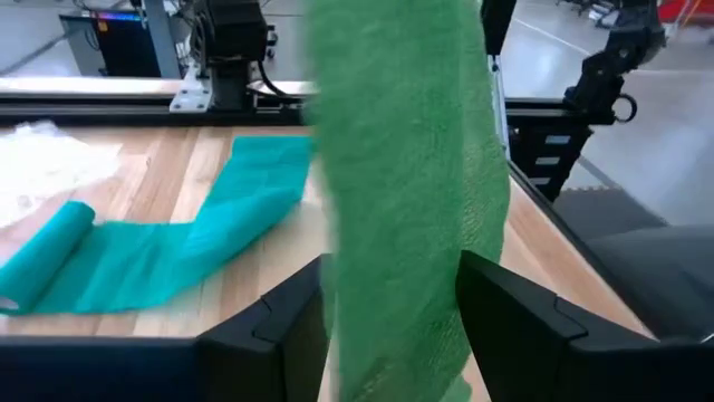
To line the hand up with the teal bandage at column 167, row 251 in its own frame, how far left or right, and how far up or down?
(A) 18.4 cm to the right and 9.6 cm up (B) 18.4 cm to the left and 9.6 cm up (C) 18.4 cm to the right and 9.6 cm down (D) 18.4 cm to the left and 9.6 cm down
D
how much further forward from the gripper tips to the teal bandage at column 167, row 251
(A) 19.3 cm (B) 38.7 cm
A
